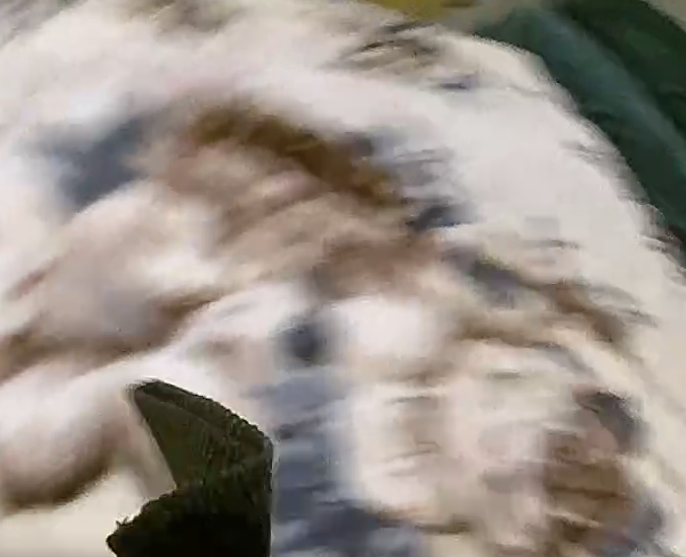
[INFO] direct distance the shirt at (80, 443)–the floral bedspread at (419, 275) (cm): 19.8
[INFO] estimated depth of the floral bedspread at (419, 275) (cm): 32.2
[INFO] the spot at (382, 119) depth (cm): 42.9
